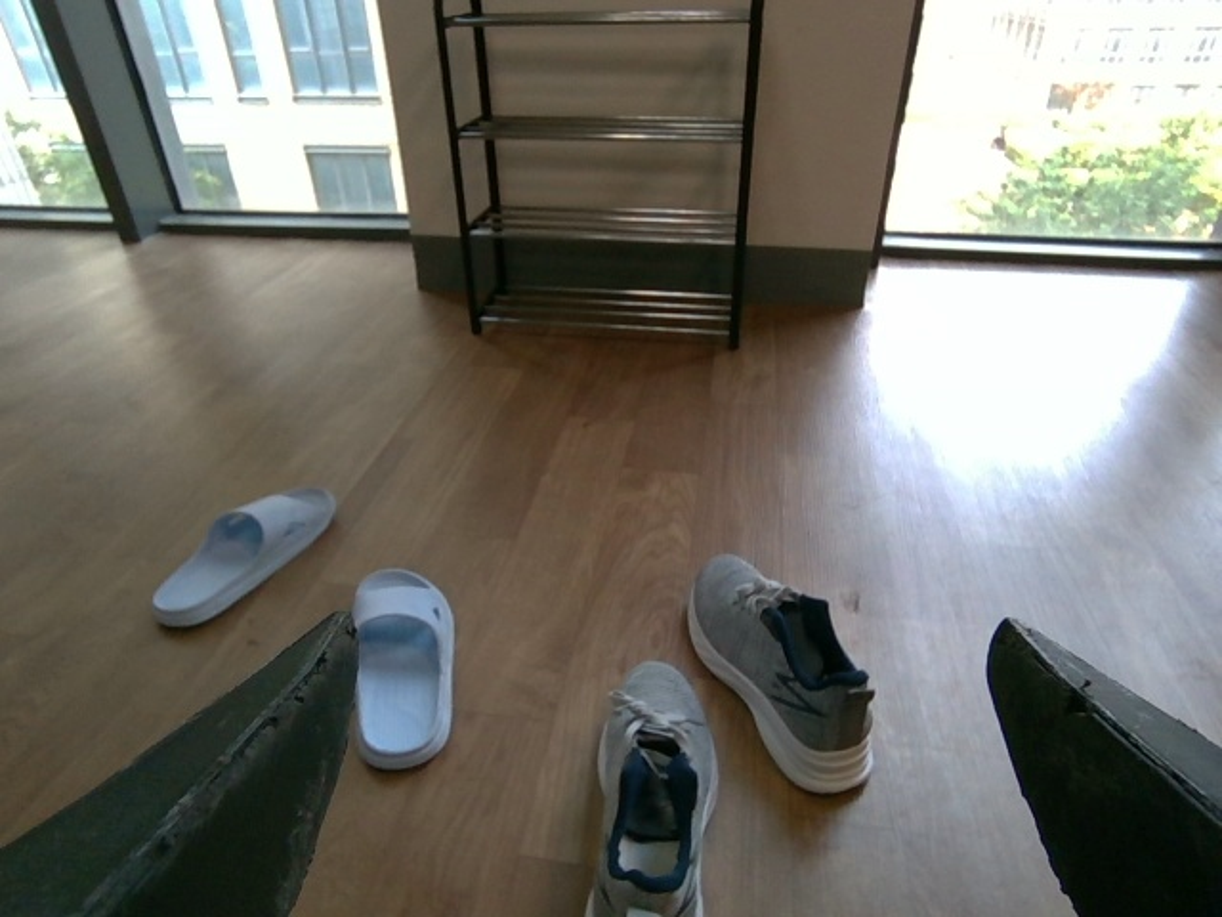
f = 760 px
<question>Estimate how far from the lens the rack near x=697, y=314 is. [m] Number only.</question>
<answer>1.545</answer>
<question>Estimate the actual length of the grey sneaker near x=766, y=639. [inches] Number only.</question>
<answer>9.7</answer>
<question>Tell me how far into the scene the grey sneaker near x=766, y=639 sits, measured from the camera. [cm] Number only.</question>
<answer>67.9</answer>
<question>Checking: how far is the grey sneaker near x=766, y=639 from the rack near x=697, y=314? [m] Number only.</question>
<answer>0.984</answer>
